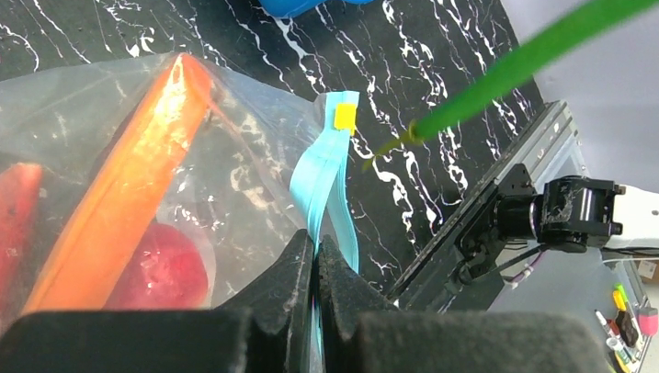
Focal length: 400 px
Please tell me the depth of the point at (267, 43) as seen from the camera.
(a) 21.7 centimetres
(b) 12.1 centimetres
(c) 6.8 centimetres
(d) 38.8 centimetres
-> d
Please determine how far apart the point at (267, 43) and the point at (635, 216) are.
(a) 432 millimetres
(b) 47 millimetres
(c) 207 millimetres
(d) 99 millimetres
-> a
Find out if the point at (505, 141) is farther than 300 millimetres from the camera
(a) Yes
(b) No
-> a
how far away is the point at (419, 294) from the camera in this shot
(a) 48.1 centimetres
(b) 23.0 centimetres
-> a
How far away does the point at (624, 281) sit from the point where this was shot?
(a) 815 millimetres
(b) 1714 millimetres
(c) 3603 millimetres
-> a
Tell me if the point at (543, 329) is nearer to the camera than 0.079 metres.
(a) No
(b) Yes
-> b
